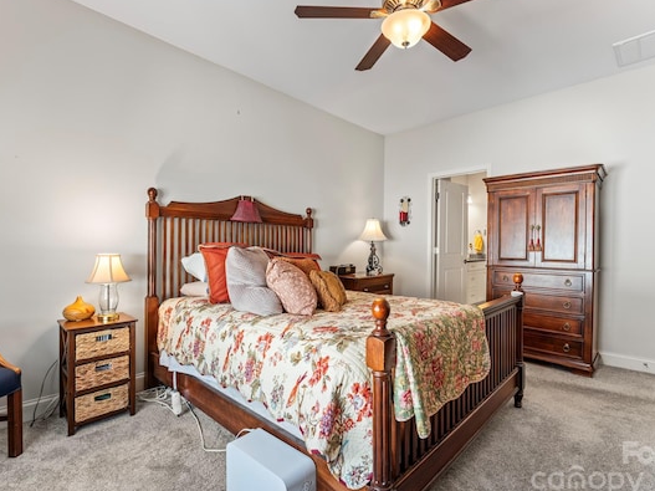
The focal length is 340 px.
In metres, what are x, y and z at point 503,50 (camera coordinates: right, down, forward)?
(1.50, -1.64, 2.80)

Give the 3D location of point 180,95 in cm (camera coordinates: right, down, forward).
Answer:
(-125, -129, 307)

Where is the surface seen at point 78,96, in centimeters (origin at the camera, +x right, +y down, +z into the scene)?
(-175, -106, 259)

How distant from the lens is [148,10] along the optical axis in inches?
102

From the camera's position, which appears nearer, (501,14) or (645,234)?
(501,14)

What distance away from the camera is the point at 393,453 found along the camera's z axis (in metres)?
1.31

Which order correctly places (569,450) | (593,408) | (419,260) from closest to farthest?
(569,450), (593,408), (419,260)

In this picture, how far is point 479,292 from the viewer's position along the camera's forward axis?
564cm

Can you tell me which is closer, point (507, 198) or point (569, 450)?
point (569, 450)

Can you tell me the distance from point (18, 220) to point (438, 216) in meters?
4.17

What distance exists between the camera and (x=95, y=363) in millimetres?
2262

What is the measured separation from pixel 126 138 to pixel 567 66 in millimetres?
3844

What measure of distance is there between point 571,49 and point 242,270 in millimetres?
3191

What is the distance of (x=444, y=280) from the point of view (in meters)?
4.69

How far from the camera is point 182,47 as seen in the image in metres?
3.06

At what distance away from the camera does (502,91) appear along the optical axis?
3.53 meters

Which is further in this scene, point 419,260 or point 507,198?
point 419,260

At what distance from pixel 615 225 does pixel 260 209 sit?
138 inches

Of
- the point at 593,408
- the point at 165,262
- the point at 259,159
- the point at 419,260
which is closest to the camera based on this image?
the point at 593,408

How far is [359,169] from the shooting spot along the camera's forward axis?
15.6 feet

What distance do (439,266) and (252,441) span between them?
364 cm

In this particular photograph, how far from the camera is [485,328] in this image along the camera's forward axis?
6.57 feet

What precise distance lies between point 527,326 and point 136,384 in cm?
349
